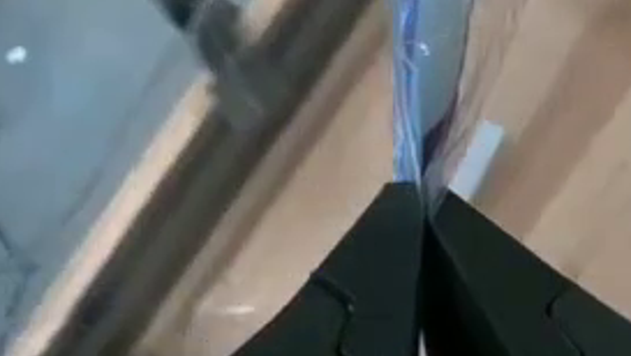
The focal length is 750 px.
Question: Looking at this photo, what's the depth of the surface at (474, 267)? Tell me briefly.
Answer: Close to 3.1 in.

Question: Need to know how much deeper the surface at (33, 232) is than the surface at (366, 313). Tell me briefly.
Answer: That's about 58.3 in.

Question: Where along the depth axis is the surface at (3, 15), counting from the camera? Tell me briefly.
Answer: Its depth is about 66.8 in.

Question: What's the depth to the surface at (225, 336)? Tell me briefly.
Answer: It's roughly 10.9 in from the lens.

